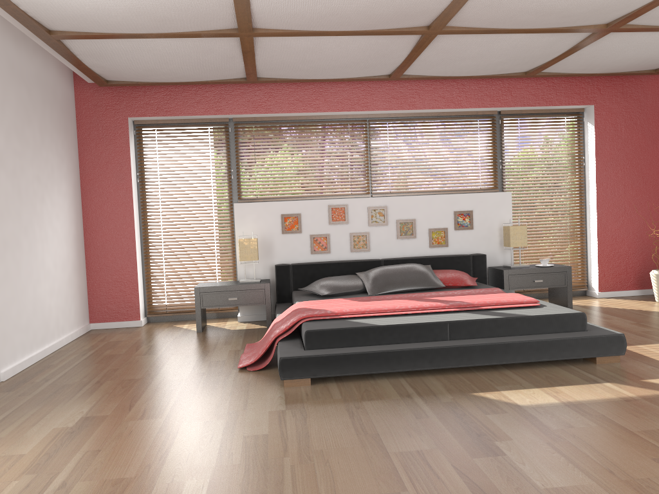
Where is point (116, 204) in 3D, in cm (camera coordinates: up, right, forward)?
(42, -213, 571)

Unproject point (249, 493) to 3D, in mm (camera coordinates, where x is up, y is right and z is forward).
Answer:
(-903, -293, 2087)

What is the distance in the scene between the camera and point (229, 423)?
283 cm

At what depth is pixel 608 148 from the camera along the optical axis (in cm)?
621

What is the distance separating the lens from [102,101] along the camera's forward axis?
5.66 meters

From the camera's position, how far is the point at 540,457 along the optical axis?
89.7 inches

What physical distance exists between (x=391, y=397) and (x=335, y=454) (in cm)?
80

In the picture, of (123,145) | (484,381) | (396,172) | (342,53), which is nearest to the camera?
(484,381)

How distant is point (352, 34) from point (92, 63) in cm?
215

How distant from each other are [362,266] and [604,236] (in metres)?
2.76

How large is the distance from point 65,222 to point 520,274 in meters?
4.33

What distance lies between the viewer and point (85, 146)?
5656 mm

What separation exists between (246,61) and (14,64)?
177 cm

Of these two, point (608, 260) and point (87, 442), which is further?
point (608, 260)

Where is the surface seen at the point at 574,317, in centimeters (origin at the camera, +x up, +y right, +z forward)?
(-46, 159, 372)

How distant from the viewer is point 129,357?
441 centimetres

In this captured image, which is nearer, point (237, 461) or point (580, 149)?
point (237, 461)

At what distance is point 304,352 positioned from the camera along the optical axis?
3.49 m

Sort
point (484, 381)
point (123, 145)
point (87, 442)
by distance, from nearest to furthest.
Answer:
point (87, 442) → point (484, 381) → point (123, 145)

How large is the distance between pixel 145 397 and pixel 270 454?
4.03ft

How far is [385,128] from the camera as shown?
619 cm

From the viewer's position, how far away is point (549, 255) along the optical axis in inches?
251

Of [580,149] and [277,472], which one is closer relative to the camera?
[277,472]
